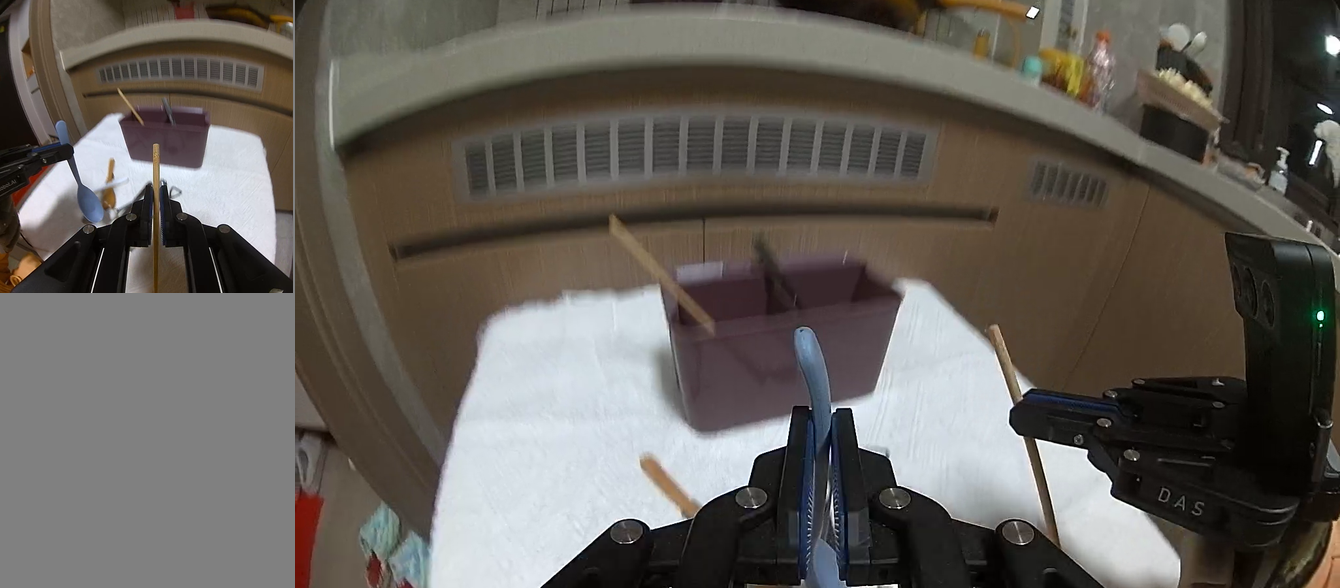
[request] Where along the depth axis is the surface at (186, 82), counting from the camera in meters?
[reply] 0.377 m
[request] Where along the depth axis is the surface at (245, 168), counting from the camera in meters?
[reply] 0.261 m
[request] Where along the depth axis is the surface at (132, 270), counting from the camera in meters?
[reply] 0.147 m
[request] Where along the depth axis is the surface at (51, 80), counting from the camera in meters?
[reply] 0.476 m
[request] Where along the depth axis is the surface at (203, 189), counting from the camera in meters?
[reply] 0.248 m
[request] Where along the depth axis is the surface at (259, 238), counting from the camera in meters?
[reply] 0.135 m
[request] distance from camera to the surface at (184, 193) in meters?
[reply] 0.250 m
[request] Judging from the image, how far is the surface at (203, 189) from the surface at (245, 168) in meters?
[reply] 0.123 m
